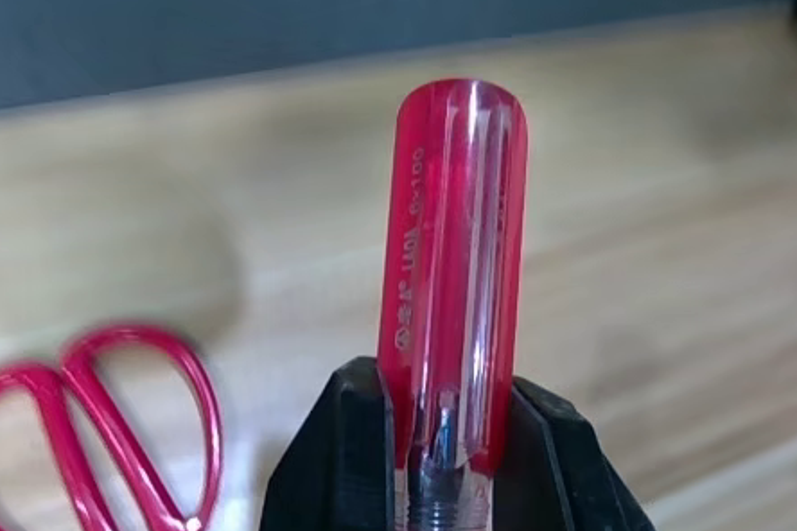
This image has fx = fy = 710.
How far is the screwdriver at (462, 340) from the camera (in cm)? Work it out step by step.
Real span: about 2.4 cm
Endpoints: (378, 334), (514, 345)
Apparent span = sqrt((514 - 378)^2 + (345 - 334)^2) = 136 px
Distance from the camera = focal length * real span / apparent span = 710 * 2.4 / 136 = 12.5 cm
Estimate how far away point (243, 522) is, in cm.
26.0
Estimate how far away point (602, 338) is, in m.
0.320
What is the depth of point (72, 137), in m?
0.309
